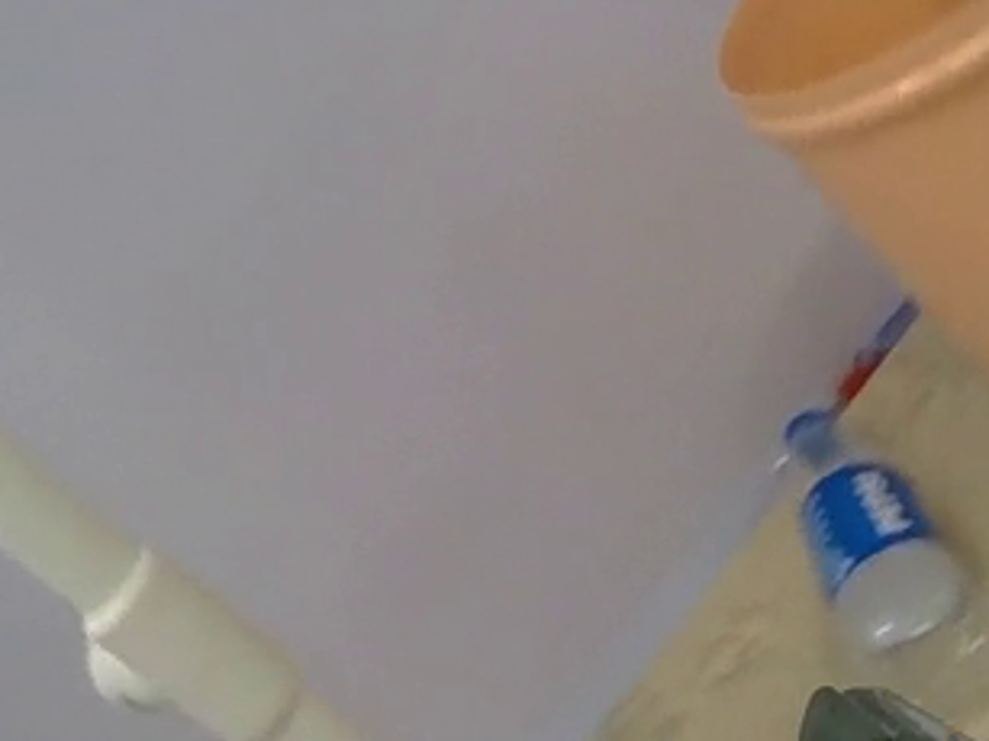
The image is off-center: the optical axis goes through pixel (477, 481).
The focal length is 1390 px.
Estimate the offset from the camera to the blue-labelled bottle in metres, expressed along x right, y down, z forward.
(0.184, 0.041, 0.619)

